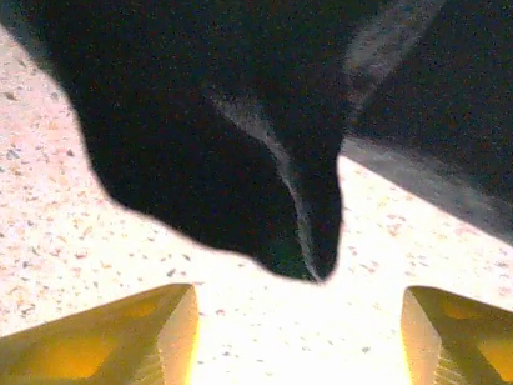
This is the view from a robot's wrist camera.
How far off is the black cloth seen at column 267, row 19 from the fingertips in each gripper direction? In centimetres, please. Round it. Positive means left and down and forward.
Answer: 1, -4, 5
